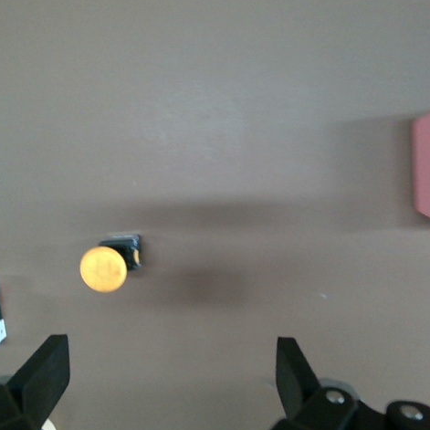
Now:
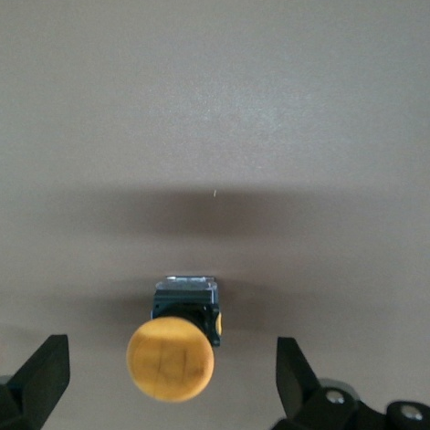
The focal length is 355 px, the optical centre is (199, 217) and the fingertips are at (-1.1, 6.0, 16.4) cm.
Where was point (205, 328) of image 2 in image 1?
[126, 258]
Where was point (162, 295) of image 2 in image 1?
[103, 242]
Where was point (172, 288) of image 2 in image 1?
[110, 240]
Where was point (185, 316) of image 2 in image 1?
[112, 248]
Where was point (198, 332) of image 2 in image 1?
[117, 255]
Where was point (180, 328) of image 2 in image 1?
[107, 251]
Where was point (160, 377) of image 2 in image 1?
[97, 277]
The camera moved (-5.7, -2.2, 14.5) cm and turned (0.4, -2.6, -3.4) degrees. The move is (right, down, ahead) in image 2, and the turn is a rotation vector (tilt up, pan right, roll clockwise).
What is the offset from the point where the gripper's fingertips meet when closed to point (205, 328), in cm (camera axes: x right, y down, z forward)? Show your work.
Match in image 1: (126, 258)
Lens distortion: small
Corrected for the turn = (126, 258) rotated by (-0.4, 2.6, 3.4) degrees = (140, 256)
Disparity in y = 256 − 328 = -72 px
Pixels from centre = 256 − 217 = 39 px
Depth = (focal length × move down − pixels from centre × move ahead) / disparity = (355 × (-2.2) − 39 × 14.5) / (-72) = (-781 − 565.5) / (-72) = -1346.5 / (-72) = 18.7 cm
Right of the camera = (x − centre x) × depth / focal length = (205 − 199) × 18.7 / 355 = 0.3 cm
Down from the camera = (y − centre y) × depth / focal length = (328 − 217) × 18.7 / 355 = 5.8 cm
Offset = (right, down, depth) − fingertips = (0.3, 5.8, 18.7) − (-1.1, 6.0, 16.4) = (1.4, -0.2, 2.3) cm
If I closed now, would that point be between the fingertips? no
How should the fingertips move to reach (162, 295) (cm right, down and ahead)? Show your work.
Match in image 1: (103, 242)
Lens distortion: small
Corrected for the turn = (103, 242) rotated by (-0.4, 2.6, 3.4) degrees = (119, 239)
Disparity in y = 239 − 295 = -56 px
Pixels from centre = 239 − 217 = 22 px
Depth = (focal length × move down − pixels from centre × move ahead) / disparity = (355 × (-2.2) − 22 × 14.5) / (-56) = (-781 − 319) / (-56) = -1100 / (-56) = 19.6 cm
Right of the camera = (x − centre x) × depth / focal length = (162 − 199) × 19.6 / 355 = -2.0 cm
Down from the camera = (y − centre y) × depth / focal length = (295 − 217) × 19.6 / 355 = 4.3 cm
Offset = (right, down, depth) − fingertips = (-2.0, 4.3, 19.6) − (-1.1, 6.0, 16.4) = (-0.9, -1.7, 3.2) cm
If I closed now, would that point be between the fingertips? no
